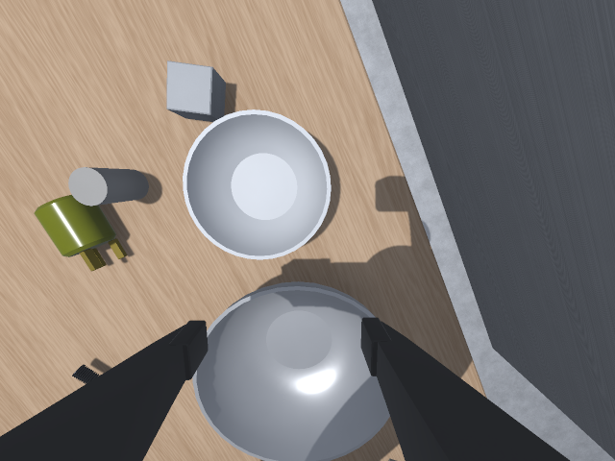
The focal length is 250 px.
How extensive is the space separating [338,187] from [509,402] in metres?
1.555

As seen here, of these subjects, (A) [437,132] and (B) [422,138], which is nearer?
(A) [437,132]

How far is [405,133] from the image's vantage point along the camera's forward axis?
3.041 ft

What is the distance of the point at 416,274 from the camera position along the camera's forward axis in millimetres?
241

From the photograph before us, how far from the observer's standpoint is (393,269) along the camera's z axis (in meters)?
0.240

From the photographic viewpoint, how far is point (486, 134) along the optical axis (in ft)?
2.007

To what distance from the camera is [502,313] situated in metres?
0.906

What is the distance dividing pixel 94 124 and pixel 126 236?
9.7cm

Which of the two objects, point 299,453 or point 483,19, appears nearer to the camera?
point 299,453

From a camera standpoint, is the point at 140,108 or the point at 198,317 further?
the point at 198,317

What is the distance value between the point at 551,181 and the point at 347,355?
55.6 centimetres

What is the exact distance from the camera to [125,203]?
0.225 metres

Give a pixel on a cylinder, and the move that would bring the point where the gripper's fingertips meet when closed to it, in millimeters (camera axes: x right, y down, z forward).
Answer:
(107, 185), offset (-128, -82, 52)

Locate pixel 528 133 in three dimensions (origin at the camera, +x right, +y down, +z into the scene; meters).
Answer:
(0.440, -0.193, 0.506)

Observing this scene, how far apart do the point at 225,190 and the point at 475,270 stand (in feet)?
3.413

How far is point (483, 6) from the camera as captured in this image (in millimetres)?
480

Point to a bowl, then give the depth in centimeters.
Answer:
(290, 375), 25.7 centimeters

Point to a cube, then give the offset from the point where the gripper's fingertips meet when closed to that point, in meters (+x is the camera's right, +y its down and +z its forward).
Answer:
(195, 91), offset (-0.068, -0.148, 0.055)

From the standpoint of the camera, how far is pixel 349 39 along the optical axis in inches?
7.87

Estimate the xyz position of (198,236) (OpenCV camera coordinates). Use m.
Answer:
(-0.100, 0.006, 0.232)

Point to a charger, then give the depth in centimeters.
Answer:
(79, 230), 19.7 centimeters
